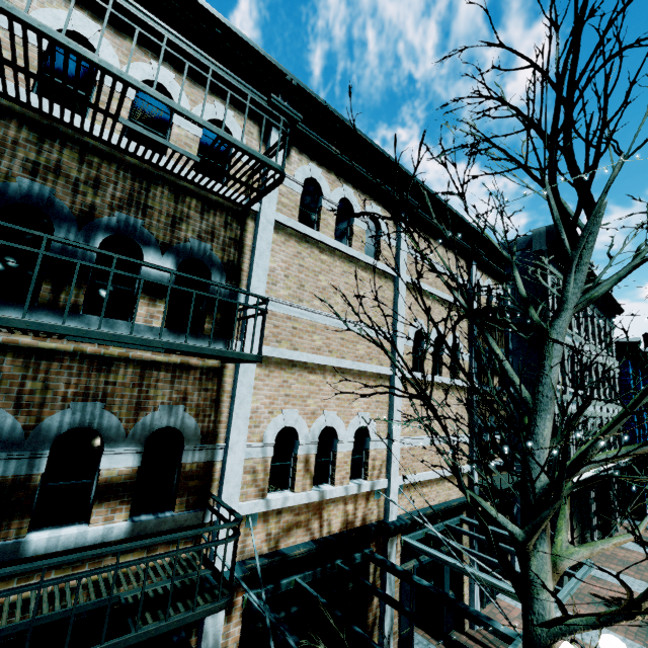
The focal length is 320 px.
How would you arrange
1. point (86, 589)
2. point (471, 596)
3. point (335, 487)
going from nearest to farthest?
1. point (86, 589)
2. point (335, 487)
3. point (471, 596)

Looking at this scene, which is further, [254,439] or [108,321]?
[254,439]

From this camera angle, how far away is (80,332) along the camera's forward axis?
288 cm

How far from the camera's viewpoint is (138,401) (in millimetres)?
4336

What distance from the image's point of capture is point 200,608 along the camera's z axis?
11.1 ft

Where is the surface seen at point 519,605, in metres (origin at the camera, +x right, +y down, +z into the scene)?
(6.15, 8.85, 10.17)

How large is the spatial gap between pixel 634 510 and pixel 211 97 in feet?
102

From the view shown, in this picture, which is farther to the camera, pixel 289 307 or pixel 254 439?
pixel 289 307

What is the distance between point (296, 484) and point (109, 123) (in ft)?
20.6

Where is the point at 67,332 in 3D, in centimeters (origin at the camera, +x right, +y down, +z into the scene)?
(-223, 7, 282)

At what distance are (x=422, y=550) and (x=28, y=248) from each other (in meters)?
8.49

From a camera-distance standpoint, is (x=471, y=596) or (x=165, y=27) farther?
(x=471, y=596)

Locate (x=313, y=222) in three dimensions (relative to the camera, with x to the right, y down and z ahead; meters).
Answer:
(-0.23, -2.18, 6.93)

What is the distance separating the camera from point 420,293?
262cm

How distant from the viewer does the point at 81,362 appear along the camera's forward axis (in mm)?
3980

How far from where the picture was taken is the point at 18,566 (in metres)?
2.53

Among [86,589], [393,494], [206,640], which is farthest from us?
[393,494]

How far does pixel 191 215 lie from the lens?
5051mm

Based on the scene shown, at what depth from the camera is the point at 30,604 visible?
322 cm

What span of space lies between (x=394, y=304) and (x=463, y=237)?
485 cm

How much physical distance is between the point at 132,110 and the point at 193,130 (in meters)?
0.85

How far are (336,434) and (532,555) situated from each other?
4139mm

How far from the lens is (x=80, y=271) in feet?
13.3
